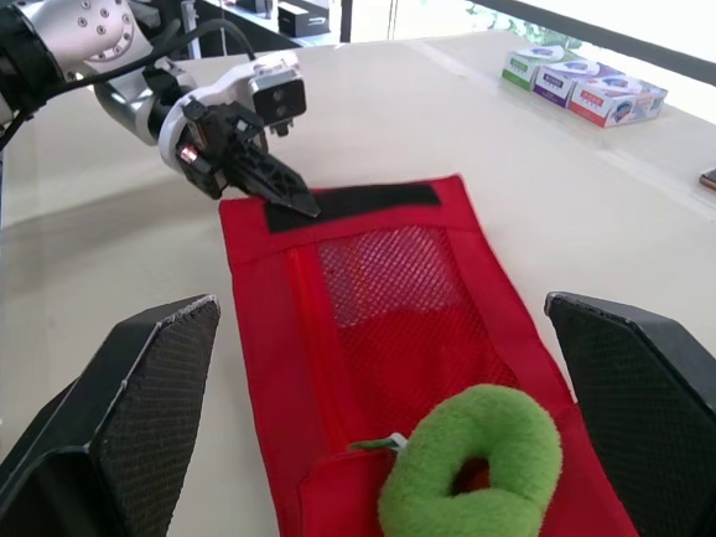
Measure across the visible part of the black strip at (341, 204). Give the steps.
Real size ≈ 13.5 cm
Endpoints: (266, 218), (432, 189)
Apparent size = √((432 - 266)² + (218 - 189)²) = 169 px
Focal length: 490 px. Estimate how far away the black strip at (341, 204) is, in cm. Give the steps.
Depth = focal length × real size / apparent size = 490 × 13.5 / 169 = 39.1 cm
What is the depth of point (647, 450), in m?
0.07
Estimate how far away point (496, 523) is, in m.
0.17
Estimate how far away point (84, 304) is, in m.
0.33
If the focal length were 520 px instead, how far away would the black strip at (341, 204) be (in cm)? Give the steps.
Depth = focal length × real size / apparent size = 520 × 13.5 / 169 = 41.5 cm
